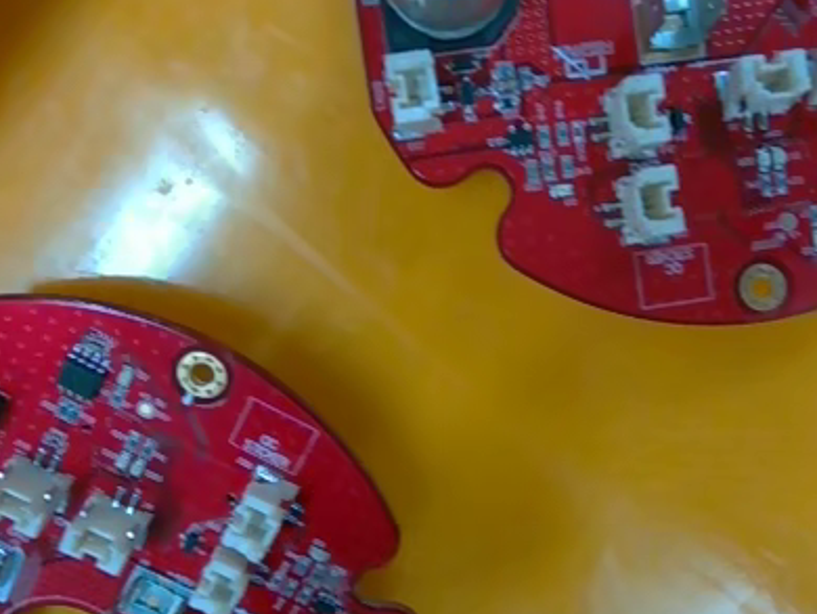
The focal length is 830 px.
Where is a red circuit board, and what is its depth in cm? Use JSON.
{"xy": [128, 424], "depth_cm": 10.5}
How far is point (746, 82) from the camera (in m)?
0.096
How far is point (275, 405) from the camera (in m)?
0.104
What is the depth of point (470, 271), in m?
0.117
